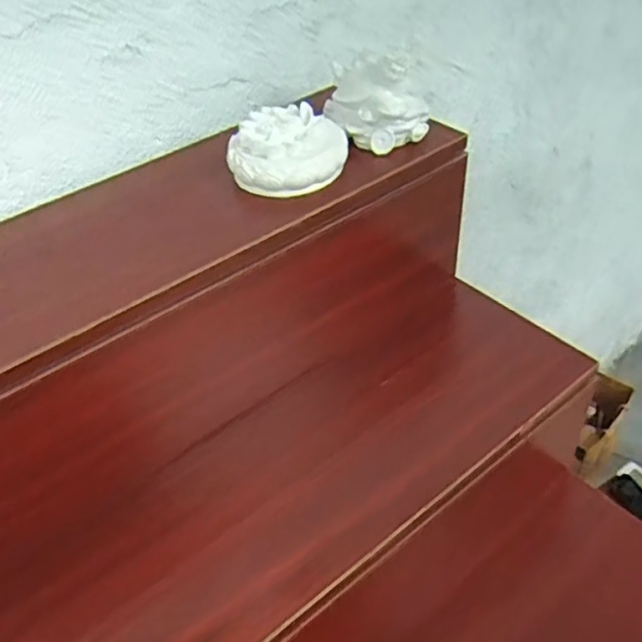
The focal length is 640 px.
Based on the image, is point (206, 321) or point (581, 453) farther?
point (581, 453)

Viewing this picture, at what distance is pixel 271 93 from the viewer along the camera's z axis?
0.764m

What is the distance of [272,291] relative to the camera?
61.4cm

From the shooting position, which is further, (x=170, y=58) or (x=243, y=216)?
(x=170, y=58)

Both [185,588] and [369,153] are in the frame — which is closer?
[185,588]

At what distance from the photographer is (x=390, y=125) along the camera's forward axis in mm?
625

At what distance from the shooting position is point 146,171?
701mm

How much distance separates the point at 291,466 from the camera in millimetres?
588

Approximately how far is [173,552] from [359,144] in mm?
423

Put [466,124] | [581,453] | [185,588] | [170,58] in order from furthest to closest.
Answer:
[581,453] > [466,124] > [170,58] > [185,588]

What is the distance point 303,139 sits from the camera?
1.913 ft

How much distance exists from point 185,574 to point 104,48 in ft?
1.653

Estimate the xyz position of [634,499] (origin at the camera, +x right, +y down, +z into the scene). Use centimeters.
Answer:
(67.6, 38.6, 137.9)

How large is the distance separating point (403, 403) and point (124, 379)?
26.8 cm

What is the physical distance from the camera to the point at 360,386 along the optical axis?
0.651m

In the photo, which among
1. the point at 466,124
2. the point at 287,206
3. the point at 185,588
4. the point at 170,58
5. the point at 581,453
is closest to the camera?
the point at 185,588

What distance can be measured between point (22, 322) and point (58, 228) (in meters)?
0.145

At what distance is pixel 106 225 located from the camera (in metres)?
0.605

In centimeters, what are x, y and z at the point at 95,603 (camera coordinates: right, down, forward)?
(-18.2, 22.7, 51.4)

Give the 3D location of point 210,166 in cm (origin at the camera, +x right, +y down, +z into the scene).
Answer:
(-11.5, -16.1, 66.5)

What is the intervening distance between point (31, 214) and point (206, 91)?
0.771 ft

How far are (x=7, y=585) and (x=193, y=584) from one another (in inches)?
7.54

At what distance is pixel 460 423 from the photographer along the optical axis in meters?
0.605
